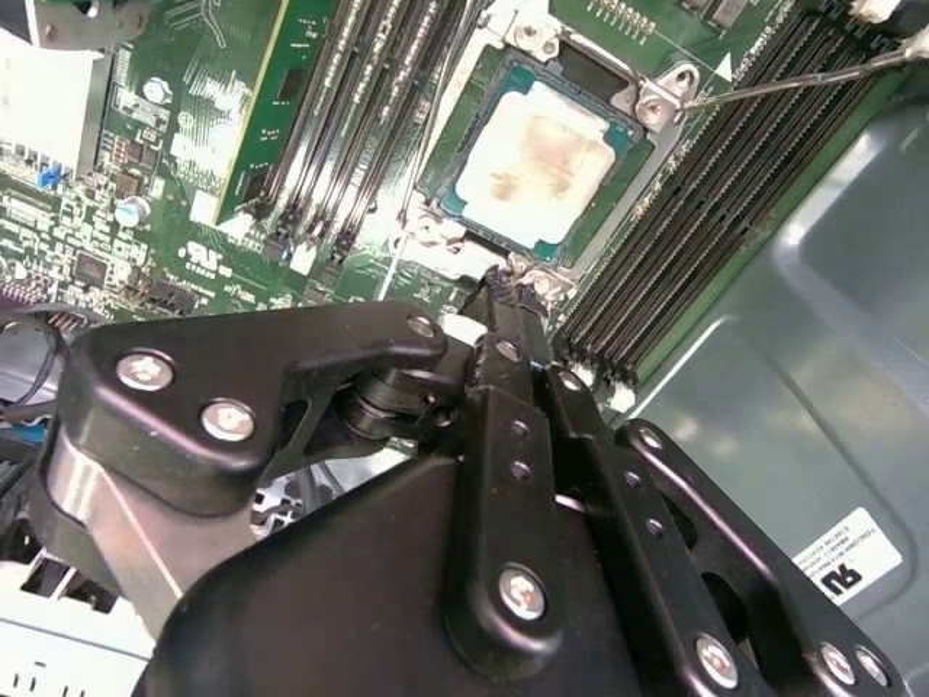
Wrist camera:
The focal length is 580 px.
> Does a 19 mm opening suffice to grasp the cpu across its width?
No
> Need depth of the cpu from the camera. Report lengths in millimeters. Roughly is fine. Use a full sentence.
The cpu appears at a camera distance of 188 mm.
